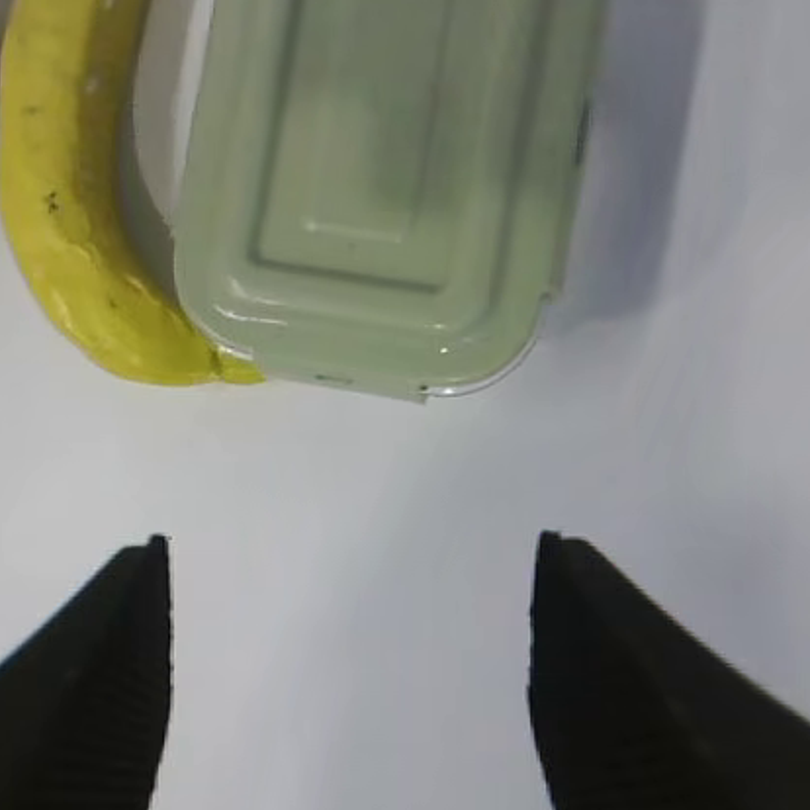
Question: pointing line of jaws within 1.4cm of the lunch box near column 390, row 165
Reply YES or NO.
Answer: NO

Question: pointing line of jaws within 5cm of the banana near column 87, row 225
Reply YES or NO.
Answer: NO

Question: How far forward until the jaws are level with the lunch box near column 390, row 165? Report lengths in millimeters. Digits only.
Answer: 152

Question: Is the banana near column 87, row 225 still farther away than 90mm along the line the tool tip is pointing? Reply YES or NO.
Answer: YES

